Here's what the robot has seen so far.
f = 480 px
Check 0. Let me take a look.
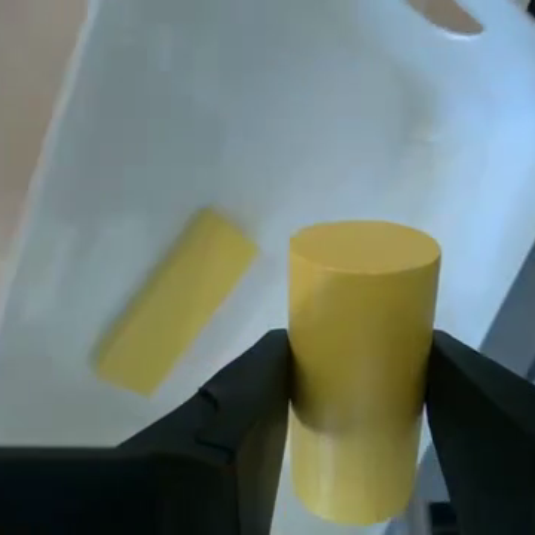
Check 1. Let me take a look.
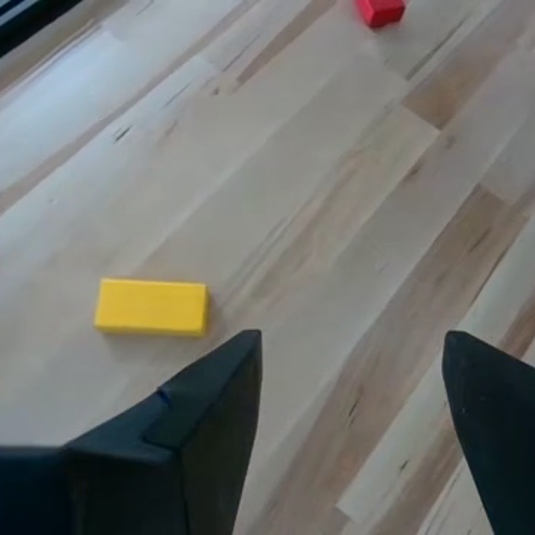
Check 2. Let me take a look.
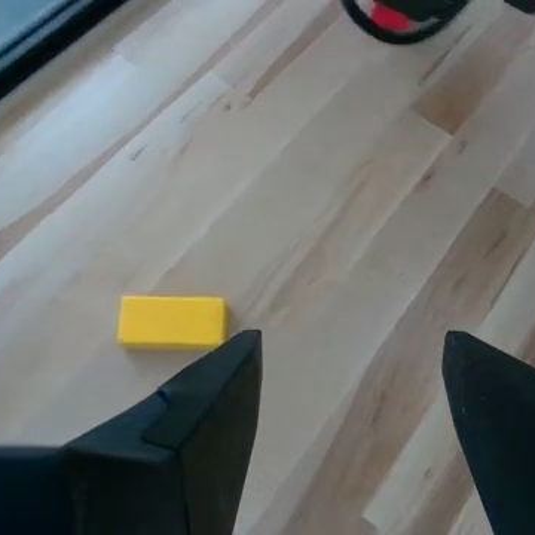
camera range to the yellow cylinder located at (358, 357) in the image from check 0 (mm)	88
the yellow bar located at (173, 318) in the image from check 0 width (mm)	31
